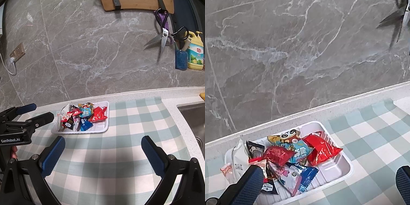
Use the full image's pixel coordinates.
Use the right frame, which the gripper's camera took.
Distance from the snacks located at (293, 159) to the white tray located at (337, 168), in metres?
My estimate is 0.122 m.

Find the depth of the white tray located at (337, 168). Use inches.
It's about 15.8 in away.

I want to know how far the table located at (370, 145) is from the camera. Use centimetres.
Depth: 45.3 cm.

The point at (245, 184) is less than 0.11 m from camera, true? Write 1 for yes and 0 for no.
1

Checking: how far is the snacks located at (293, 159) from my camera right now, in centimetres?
I'd estimate 36.2 cm.

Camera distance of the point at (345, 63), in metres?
Its depth is about 0.507 m.

